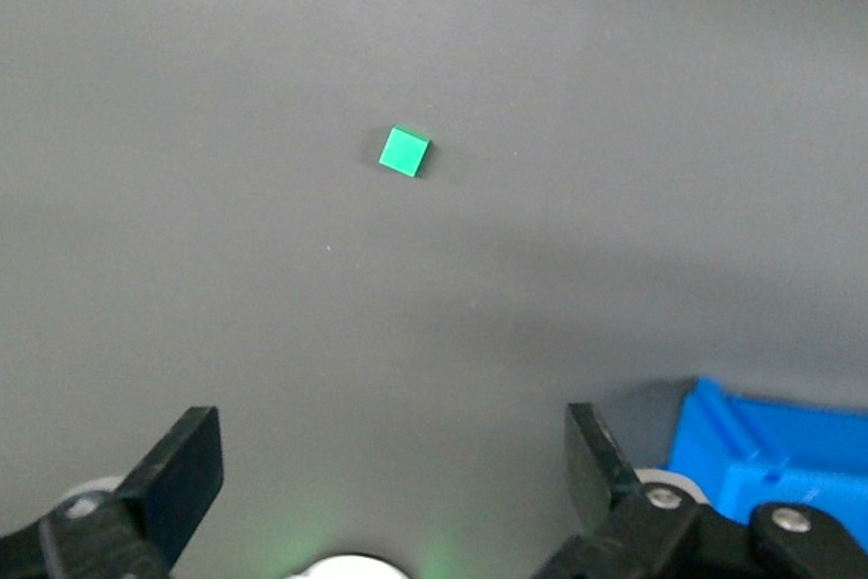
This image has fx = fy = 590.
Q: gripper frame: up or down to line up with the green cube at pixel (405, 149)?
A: up
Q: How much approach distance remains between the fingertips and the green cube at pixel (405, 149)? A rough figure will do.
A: about 16 inches
